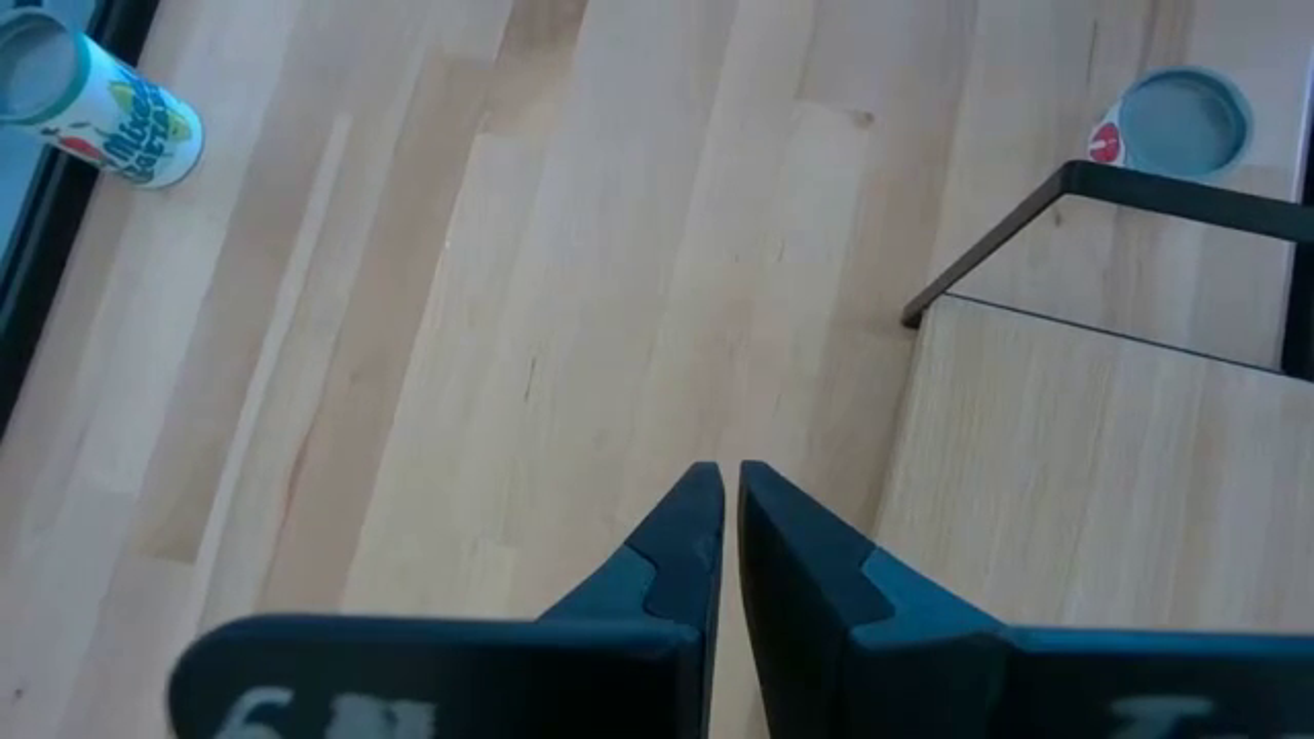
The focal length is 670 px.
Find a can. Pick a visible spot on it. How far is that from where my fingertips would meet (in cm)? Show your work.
Where the fingertips would meet: at (724, 491), depth ~ 11.0 cm
Can: at (79, 99), depth ~ 35.0 cm
Forward = object depth - fingertip depth = 35.0 - 11.0 = 24.0 cm
Right of the fingertips ~ -32.1 cm
Down from the fingertips ~ -16.6 cm
Distance = sqrt(forward**2 + right**2 + down**2) = sqrt(24.0**2 + (-32.1)**2 + (-16.6)**2) = 43.4 cm
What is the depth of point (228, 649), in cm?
3.5
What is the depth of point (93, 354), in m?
0.409
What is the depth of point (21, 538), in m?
0.396
